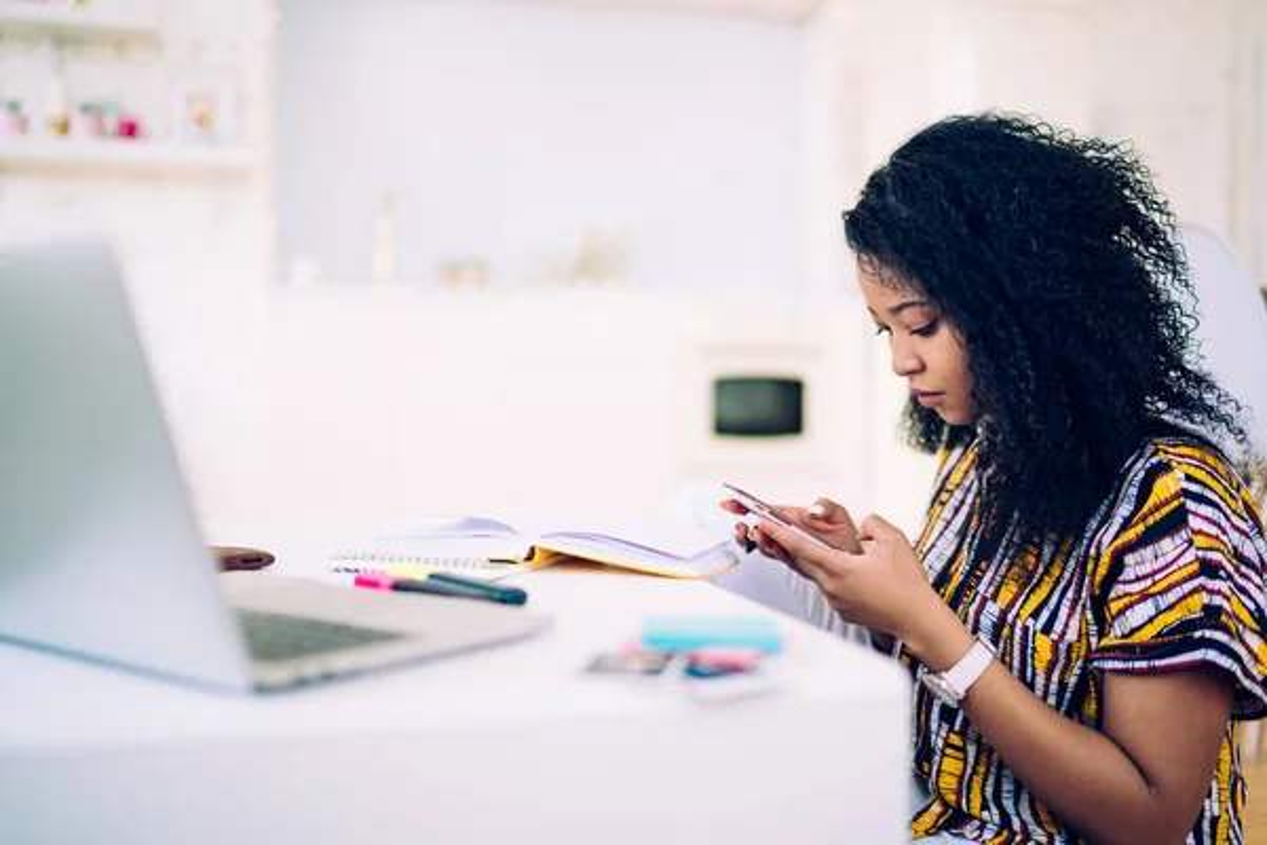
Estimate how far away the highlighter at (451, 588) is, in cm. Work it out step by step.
Opposite edges: (354, 576), (527, 596)
Real size ~ 11.8 cm
Size in the image = sqrt((527 - 354)**2 + (596 - 576)**2) = 174 px
Focal length ~ 1070 px
Distance = focal length * real size / size in the image = 1070 * 11.8 / 174 = 72.6 cm
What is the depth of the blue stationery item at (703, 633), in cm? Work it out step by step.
Opposite edges: (639, 633), (784, 636)
Real size ~ 7.3 cm
Size in the image = sqrt((784 - 639)**2 + (636 - 633)**2) = 145 px
Distance = focal length * real size / size in the image = 1070 * 7.3 / 145 = 53.9 cm
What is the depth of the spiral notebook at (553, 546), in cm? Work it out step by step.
Opposite edges: (331, 559), (738, 556)
Real size ~ 34.3 cm
Size in the image = sqrt((738 - 331)**2 + (559 - 556)**2) = 407 px
Distance = focal length * real size / size in the image = 1070 * 34.3 / 407 = 90.2 cm
